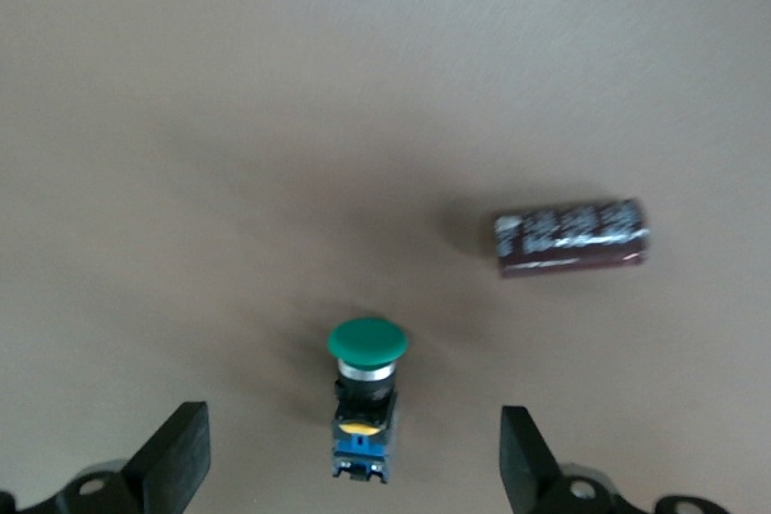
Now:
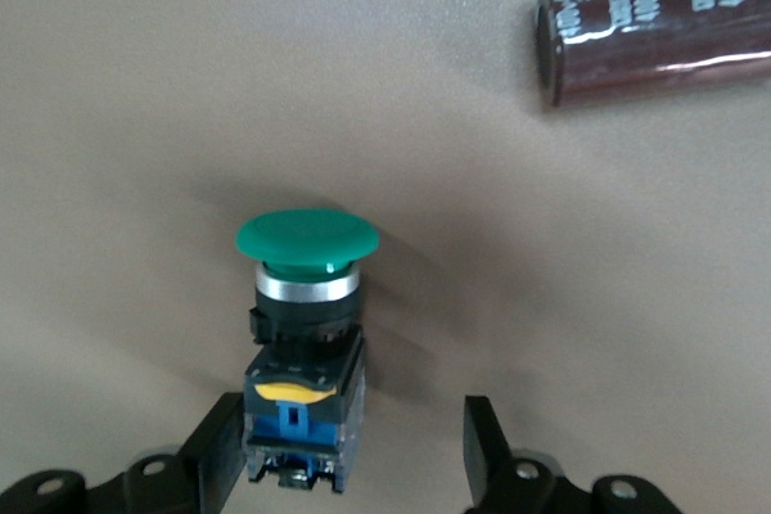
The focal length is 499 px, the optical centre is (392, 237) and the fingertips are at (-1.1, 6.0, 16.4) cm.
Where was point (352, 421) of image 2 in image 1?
[392, 440]
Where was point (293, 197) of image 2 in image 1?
[353, 308]
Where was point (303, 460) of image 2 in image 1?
[364, 464]
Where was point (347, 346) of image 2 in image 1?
[388, 400]
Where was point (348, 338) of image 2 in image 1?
[389, 396]
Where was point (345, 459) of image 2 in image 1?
[388, 463]
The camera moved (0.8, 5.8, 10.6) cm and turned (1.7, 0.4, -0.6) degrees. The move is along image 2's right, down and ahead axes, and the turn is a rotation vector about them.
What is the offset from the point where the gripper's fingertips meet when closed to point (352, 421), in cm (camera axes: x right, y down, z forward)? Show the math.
In image 1: (392, 440)
Lens distortion: small
Without the rotation = (392, 440) rotated by (-1.7, -0.4, 0.6) degrees = (386, 457)
Shift in y = 457 - 421 = 36 px
Pixels from centre = 457 - 237 = 220 px
Depth = (focal length * move down - pixels from centre * move ahead) / shift = (499 * 5.8 - 220 * 10.6) / 36 = (2894.2 - 2332) / 36 = 562.2 / 36 = 15.6 cm
Right of the camera = (x - centre x) * depth / focal length = (352 - 392) * 15.6 / 499 = -1.3 cm
Down from the camera = (y - centre y) * depth / focal length = (421 - 237) * 15.6 / 499 = 5.8 cm
From the fingertips = (right, down, depth) - fingertips = (-1.3, 5.8, 15.6) - (-1.1, 6.0, 16.4) = (-0.2, -0.2, -0.8) cm
Would the fingertips close on that exact spot? yes
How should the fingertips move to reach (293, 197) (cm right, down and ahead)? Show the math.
In image 1: (353, 308)
Lens distortion: small
Without the rotation = (353, 308) rotated by (-1.7, -0.4, 0.6) degrees = (348, 323)
Shift in y = 323 - 197 = 126 px
Pixels from centre = 323 - 237 = 86 px
Depth = (focal length * move down - pixels from centre * move ahead) / shift = (499 * 5.8 - 86 * 10.6) / 126 = (2894.2 - 911.6) / 126 = 1982.6 / 126 = 15.7 cm
Right of the camera = (x - centre x) * depth / focal length = (293 - 392) * 15.7 / 499 = -3.1 cm
Down from the camera = (y - centre y) * depth / focal length = (197 - 237) * 15.7 / 499 = -1.3 cm
From the fingertips = (right, down, depth) - fingertips = (-3.1, -1.3, 15.7) - (-1.1, 6.0, 16.4) = (-2.0, -7.3, -0.7) cm
Would the fingertips close on that exact spot? no
